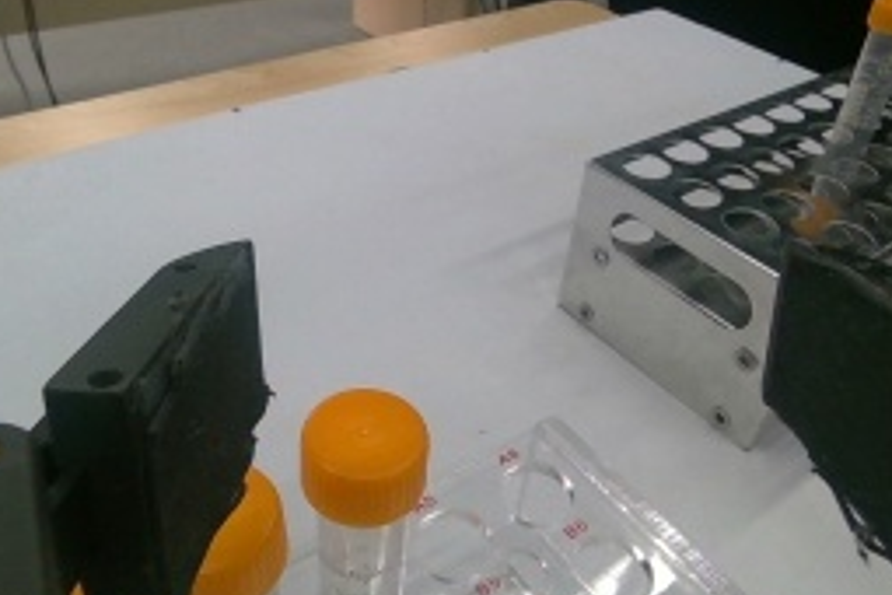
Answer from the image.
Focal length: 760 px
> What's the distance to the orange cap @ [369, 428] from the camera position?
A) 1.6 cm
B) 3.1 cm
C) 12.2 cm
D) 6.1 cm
C)
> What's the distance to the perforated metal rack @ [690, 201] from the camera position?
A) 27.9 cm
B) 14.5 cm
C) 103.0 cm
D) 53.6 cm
A)
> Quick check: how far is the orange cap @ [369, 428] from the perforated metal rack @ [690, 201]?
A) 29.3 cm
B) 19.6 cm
B)
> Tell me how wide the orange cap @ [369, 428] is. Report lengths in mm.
19 mm.
